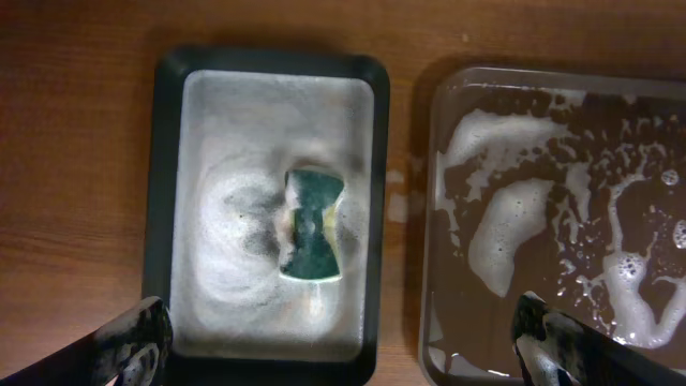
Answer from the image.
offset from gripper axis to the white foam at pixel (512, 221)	right 6 inches, then down 4 inches
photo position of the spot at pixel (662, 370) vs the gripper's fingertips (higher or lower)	lower
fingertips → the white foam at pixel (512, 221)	11 inches
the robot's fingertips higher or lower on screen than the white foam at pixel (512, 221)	lower
